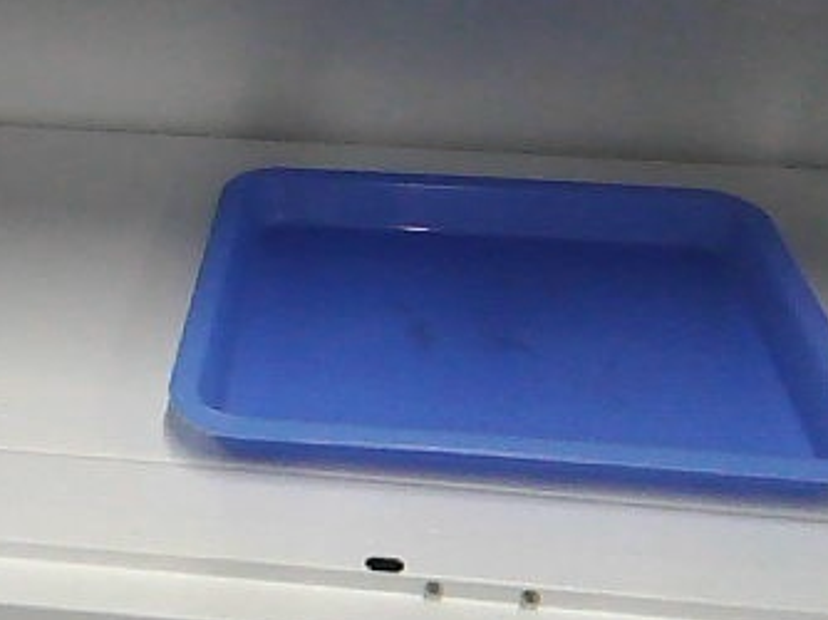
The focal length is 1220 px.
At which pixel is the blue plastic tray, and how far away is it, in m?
(559, 323), 0.678 m
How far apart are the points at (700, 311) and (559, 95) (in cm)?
22.8
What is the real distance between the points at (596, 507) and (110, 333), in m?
0.274
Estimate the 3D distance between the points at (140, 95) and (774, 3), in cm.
45.5
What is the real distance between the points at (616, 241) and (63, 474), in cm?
37.6
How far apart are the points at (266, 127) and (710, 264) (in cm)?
33.2
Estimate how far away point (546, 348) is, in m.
0.661
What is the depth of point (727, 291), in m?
0.713
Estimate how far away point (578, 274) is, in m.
0.725
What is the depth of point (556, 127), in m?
0.886
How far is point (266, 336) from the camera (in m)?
0.674
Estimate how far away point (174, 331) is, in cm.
68.4
